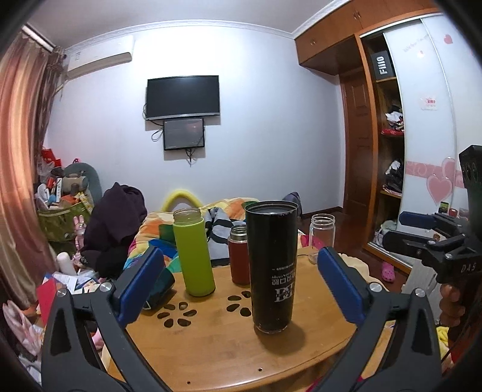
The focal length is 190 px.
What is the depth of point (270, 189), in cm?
212.5
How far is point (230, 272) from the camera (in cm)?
43.7
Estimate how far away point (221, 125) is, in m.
1.809
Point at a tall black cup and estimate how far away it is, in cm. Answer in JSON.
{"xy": [271, 222], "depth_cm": 18.9}
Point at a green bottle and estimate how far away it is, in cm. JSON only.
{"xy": [189, 232], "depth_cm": 31.9}
